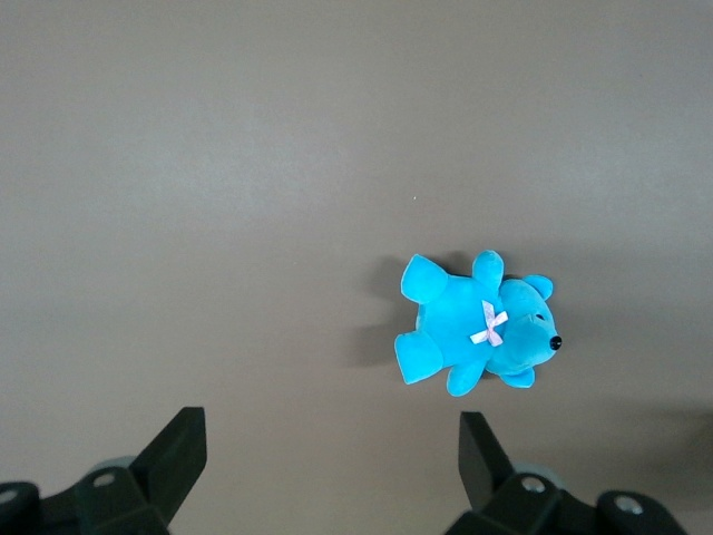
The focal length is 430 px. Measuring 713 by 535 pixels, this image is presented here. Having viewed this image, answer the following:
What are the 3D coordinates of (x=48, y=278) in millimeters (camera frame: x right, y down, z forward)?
(-407, 6, 562)

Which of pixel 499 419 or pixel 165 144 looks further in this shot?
pixel 499 419

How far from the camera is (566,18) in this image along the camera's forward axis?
489mm

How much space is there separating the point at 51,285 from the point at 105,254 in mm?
87

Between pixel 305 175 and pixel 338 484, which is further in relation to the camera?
pixel 338 484

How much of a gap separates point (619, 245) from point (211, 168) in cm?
51.2

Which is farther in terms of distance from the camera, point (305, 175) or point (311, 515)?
point (311, 515)

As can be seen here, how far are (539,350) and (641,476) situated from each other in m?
0.295

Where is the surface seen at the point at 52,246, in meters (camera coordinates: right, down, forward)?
(-0.396, -0.034, 0.555)

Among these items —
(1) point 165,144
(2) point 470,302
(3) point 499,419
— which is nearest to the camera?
(2) point 470,302

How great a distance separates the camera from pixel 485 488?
112 mm

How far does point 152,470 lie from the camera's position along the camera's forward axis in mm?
110

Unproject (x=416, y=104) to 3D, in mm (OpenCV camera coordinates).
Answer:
(67, -201, 511)

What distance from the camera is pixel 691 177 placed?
0.514 metres

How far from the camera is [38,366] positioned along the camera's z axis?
22.95 inches

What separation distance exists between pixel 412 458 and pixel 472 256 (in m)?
0.285

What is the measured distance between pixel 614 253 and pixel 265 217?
43.4cm

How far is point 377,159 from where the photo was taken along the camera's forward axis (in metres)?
0.523

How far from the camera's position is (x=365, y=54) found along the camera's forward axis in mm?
504

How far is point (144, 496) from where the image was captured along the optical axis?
9.6cm

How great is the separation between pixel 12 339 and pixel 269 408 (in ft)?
1.170

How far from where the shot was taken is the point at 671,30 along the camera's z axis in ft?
1.599

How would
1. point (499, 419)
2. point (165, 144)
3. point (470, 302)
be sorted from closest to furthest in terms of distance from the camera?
point (470, 302), point (165, 144), point (499, 419)
